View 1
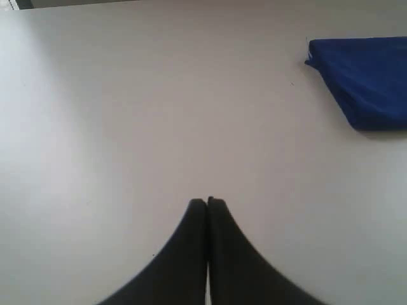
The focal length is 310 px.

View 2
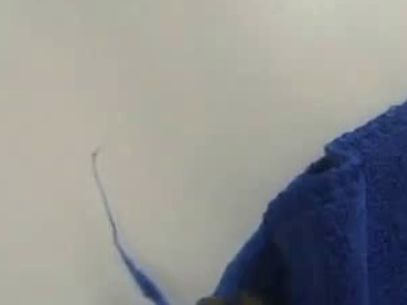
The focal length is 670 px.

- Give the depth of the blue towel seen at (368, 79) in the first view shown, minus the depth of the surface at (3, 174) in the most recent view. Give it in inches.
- 8.2 inches
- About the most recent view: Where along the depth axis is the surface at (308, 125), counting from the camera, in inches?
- 7.1 inches
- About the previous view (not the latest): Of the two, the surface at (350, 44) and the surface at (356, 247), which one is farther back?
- the surface at (350, 44)
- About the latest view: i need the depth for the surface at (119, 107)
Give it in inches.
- 6.8 inches
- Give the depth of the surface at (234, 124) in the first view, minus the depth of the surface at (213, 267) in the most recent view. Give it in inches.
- 7.2 inches
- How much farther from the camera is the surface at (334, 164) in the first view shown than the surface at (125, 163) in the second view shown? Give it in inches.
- 5.0 inches
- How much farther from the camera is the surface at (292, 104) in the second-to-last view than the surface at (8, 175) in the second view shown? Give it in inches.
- 8.0 inches
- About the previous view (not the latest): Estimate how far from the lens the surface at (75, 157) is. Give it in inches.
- 12.4 inches
